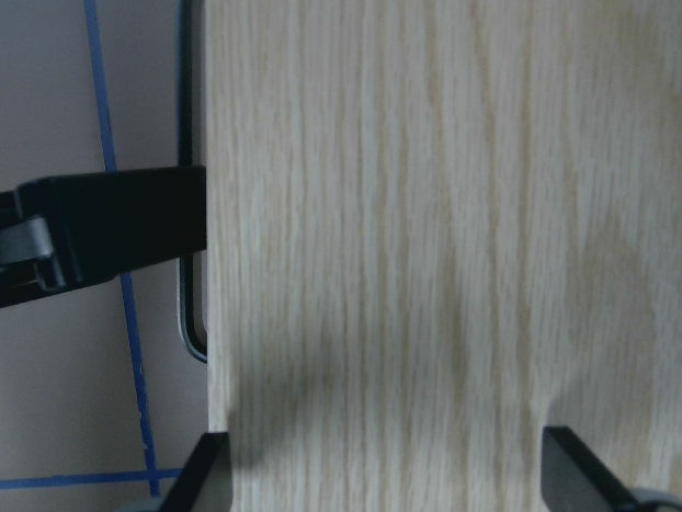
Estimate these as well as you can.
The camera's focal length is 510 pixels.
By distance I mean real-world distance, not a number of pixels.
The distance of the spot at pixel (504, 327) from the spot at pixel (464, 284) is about 1.7 cm.
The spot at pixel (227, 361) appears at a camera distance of 15.9 cm.
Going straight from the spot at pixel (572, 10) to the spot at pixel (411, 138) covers 5.7 cm.
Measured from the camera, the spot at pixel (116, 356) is 47.8 cm away.
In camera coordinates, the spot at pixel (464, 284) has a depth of 15.1 cm.
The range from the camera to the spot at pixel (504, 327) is 15.0 cm.
